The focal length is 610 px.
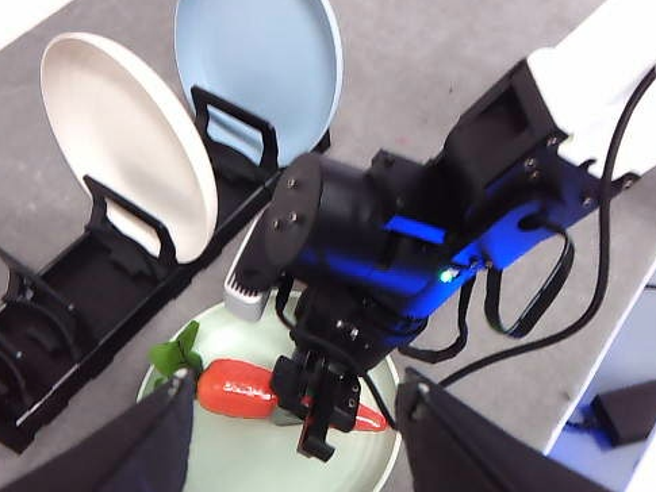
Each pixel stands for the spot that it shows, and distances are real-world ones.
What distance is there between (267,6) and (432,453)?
1.724ft

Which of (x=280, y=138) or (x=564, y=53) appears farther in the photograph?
(x=280, y=138)

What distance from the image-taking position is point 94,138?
53.6 cm

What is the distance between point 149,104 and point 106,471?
0.41 meters

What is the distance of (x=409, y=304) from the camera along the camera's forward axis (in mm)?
323

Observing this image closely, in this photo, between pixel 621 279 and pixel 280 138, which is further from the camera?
pixel 280 138

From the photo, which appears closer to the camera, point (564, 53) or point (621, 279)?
point (564, 53)

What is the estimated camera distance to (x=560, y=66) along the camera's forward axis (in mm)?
264

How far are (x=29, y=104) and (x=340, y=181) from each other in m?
0.58

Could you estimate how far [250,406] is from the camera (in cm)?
44.7

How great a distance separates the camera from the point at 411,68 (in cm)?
69.7

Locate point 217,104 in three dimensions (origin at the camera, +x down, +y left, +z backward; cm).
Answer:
(-13.4, 10.5, -58.4)

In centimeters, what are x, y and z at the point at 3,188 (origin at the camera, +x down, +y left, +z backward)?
(-6.2, 34.7, -64.5)

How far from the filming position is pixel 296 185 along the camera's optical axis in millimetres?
306

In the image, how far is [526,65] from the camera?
26.9 cm

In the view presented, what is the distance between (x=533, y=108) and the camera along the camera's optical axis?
0.867ft

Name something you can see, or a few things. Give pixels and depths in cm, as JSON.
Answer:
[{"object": "cream-white round plate", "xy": [119, 131], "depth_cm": 51.5}, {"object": "pale blue round plate", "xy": [259, 53], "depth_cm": 57.3}]

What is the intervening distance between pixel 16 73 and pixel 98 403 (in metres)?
0.48
